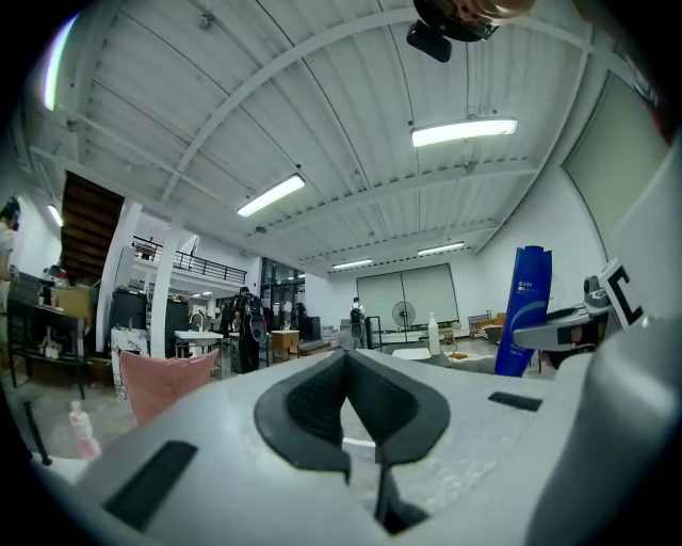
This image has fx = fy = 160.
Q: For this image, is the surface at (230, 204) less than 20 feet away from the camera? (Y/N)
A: Y
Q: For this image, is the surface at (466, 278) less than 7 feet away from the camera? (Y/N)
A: N
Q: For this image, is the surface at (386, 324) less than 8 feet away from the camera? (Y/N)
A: N
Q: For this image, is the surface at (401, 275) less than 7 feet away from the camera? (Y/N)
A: N
